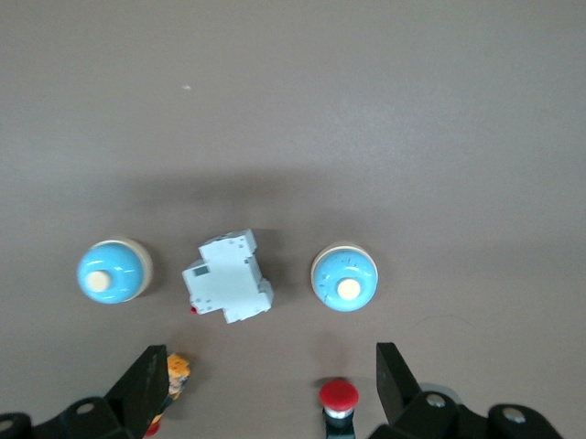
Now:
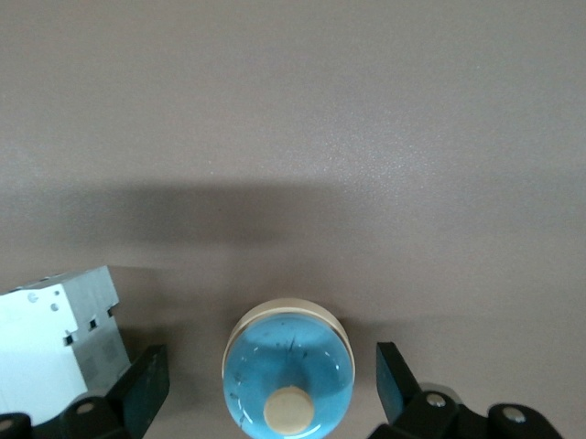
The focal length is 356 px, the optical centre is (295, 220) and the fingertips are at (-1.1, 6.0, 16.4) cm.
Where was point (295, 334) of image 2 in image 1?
[349, 257]
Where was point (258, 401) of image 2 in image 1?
[334, 286]
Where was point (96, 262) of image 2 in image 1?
[244, 226]
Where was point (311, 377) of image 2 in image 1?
[358, 276]
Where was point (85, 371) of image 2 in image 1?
[253, 276]
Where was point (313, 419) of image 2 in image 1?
[360, 292]
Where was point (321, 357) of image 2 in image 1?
[362, 268]
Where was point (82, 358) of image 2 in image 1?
[251, 270]
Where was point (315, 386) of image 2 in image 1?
[360, 280]
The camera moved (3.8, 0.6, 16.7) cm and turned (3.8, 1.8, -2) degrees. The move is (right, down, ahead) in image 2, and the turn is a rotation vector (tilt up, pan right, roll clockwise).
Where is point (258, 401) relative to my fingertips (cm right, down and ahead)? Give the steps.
Match in image 1: (334, 286)
Lens distortion: small
Corrected for the turn = (334, 286) rotated by (-3.8, -1.8, 2) degrees = (320, 312)
Shift in y = 312 - 401 = -89 px
Pixels from centre = 312 - 220 = 92 px
Depth = (focal length × move down - pixels from centre × move ahead) / shift = (356 × 0.6 - 92 × 16.7) / (-89) = (213.6 - 1536.4) / (-89) = -1322.8 / (-89) = 14.9 cm
Right of the camera = (x - centre x) × depth / focal length = (258 - 295) × 14.9 / 356 = -1.5 cm
Down from the camera = (y - centre y) × depth / focal length = (401 - 220) × 14.9 / 356 = 7.6 cm
From the fingertips = (right, down, depth) - fingertips = (-1.5, 7.6, 14.9) - (-1.1, 6.0, 16.4) = (-0.4, 1.6, -1.5) cm
Between the fingers? maybe
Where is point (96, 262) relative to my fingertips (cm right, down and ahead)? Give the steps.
Match in image 1: (244, 226)
Lens distortion: small
Corrected for the turn = (244, 226) rotated by (-3.8, -1.8, 2) degrees = (232, 248)
Shift in x = 232 - 96 = 136 px
Pixels from centre = 232 - 295 = -63 px
Depth = (focal length × move right - pixels from centre × move ahead) / shift = (356 × 3.8 - (-63) × 16.7) / 136 = (1352.8 - (-1052.1)) / 136 = 2404.9 / 136 = 17.7 cm
Right of the camera = (x - centre x) × depth / focal length = (96 - 295) × 17.7 / 356 = -9.9 cm
Down from the camera = (y - centre y) × depth / focal length = (262 - 220) × 17.7 / 356 = 2.1 cm
From the fingertips = (right, down, depth) - fingertips = (-9.9, 2.1, 17.7) - (-1.1, 6.0, 16.4) = (-8.8, -3.9, 1.3) cm
Between the fingers? no
